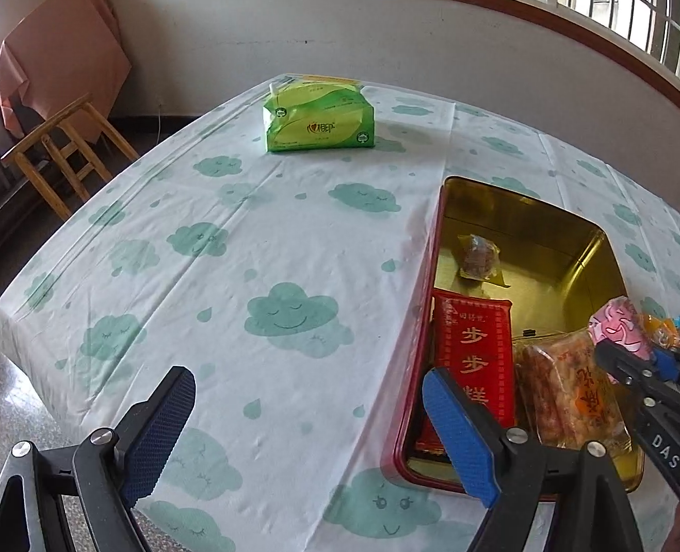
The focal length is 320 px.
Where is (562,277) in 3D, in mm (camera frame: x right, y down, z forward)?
(215, -1, 252)

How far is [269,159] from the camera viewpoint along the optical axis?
357 millimetres

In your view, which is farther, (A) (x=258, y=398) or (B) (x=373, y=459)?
(A) (x=258, y=398)

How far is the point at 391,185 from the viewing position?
32.5 centimetres

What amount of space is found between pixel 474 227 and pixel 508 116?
1.03 meters

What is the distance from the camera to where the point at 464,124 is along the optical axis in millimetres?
445

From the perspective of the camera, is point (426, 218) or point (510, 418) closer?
point (510, 418)

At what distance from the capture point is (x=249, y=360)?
0.20 meters

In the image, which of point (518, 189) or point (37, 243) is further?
point (37, 243)

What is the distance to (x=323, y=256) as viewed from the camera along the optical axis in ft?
0.86

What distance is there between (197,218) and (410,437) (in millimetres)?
271

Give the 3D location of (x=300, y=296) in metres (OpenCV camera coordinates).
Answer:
(-0.030, 0.015, 0.236)

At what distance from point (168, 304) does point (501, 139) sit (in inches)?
19.63

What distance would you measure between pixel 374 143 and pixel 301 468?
0.37 meters

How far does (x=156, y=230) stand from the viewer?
0.928 feet

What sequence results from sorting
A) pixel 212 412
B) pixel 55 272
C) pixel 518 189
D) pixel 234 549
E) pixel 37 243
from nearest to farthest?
1. pixel 234 549
2. pixel 212 412
3. pixel 55 272
4. pixel 518 189
5. pixel 37 243

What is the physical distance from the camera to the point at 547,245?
271mm

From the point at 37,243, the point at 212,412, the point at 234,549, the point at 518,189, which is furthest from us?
the point at 37,243

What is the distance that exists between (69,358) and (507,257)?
0.40m

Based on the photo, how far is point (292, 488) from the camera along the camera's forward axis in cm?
15.1

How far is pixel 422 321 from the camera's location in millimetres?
171

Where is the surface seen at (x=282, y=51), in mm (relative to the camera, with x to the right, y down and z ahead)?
(-225, -998, 1136)

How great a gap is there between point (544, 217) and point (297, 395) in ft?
0.86
